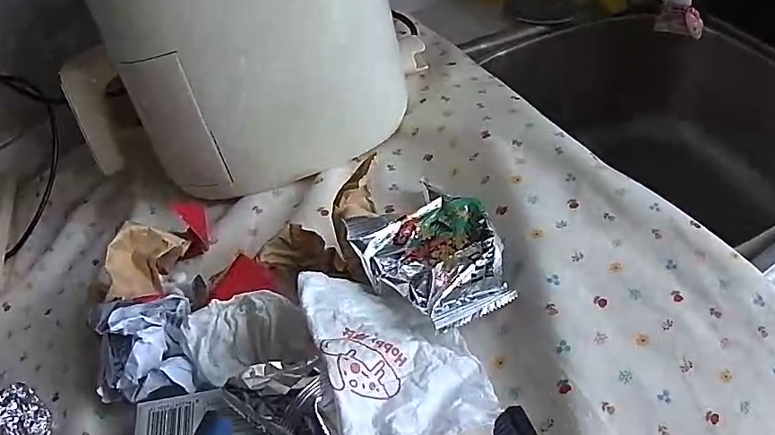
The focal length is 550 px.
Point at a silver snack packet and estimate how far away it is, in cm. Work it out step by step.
Location: (434, 253)
Opposite edges: (372, 283), (504, 245)
Span in the image = sqrt((504 - 372)**2 + (283 - 245)**2) = 137 px
Real span ~ 7.3 cm
Depth = focal length * real span / span in the image = 550 * 7.3 / 137 = 29.3 cm
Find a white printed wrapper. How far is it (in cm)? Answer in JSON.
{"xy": [398, 379], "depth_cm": 24.8}
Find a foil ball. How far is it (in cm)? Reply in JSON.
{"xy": [23, 421], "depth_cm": 28.3}
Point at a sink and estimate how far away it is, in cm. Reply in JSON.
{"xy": [675, 110], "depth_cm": 54.1}
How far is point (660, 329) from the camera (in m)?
0.256
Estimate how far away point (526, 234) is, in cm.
30.7
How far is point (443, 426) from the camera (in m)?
0.239
